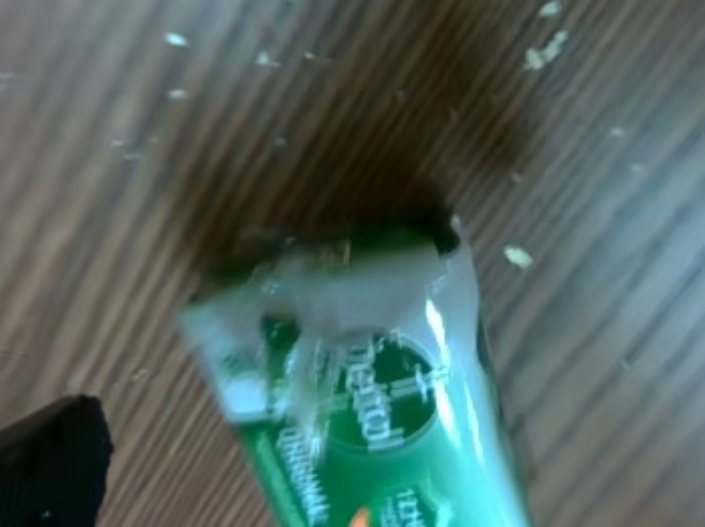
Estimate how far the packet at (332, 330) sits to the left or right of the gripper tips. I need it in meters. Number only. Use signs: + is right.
-0.014

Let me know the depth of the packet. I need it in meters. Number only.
0.120

